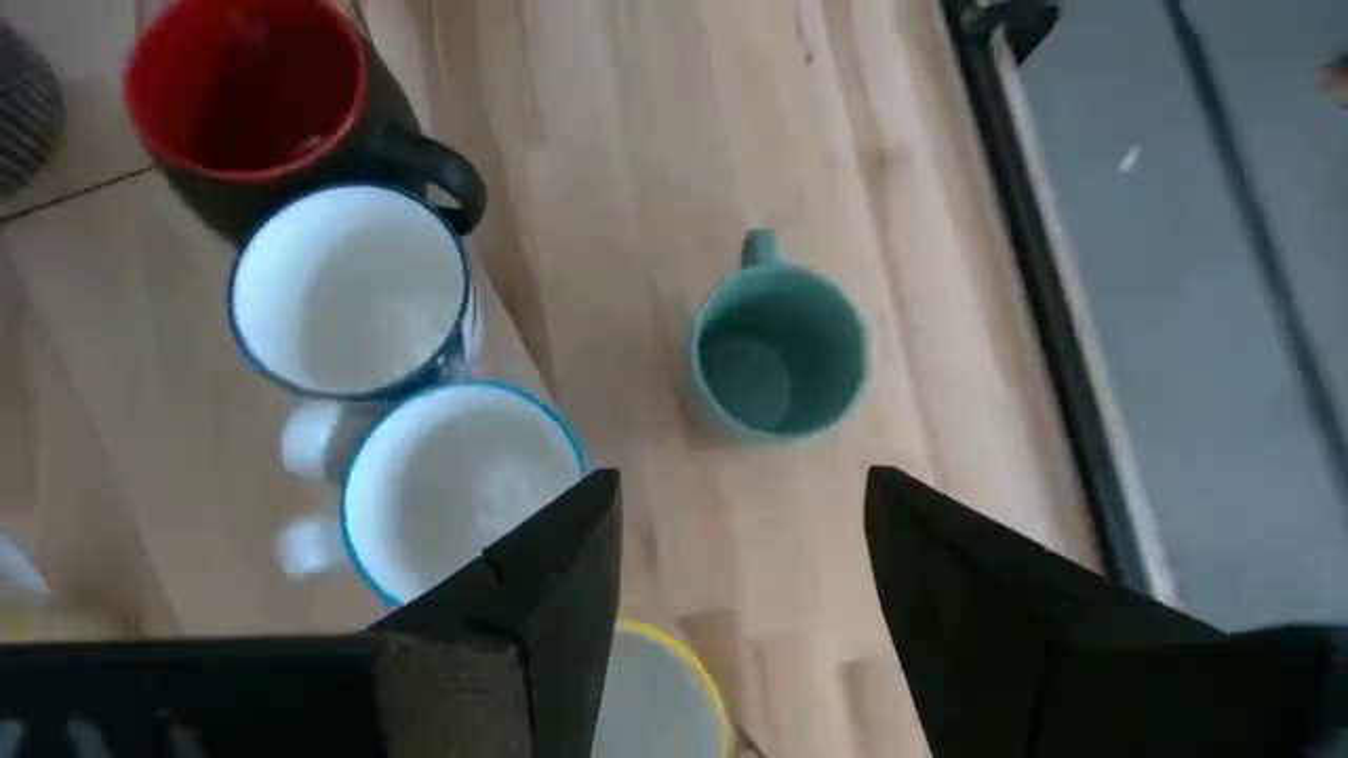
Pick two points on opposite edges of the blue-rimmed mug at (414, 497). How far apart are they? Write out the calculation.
True size ≈ 10.0 cm
Opposite edges: (312, 574), (543, 402)
Size in the image = sqrt((543 - 312)^2 + (574 - 402)^2) = 288 px
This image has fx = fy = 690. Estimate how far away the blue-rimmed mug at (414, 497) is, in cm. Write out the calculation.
Depth = focal length * true size / size in the image = 690 * 10.0 / 288 = 24.0 cm
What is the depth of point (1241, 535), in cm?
140.2
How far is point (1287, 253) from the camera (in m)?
1.564
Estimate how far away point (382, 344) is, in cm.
25.1
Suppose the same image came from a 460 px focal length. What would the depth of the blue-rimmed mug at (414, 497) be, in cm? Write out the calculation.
Depth = focal length * true size / size in the image = 460 * 10.0 / 288 = 16.0 cm
